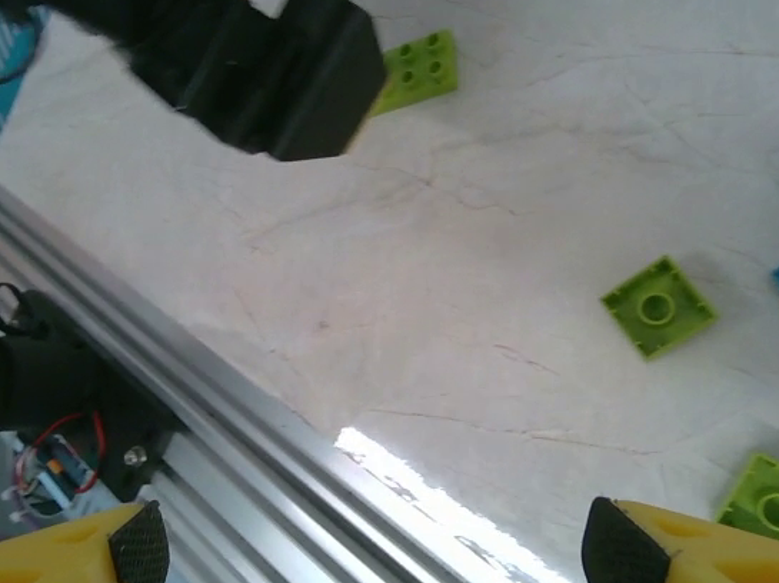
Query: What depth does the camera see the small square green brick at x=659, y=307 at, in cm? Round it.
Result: I'd say 23 centimetres.
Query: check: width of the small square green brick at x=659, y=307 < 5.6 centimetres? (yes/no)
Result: yes
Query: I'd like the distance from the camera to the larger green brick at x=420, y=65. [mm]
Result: It's roughly 303 millimetres from the lens.
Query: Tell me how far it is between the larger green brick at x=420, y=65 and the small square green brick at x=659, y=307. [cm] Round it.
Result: Approximately 18 centimetres.
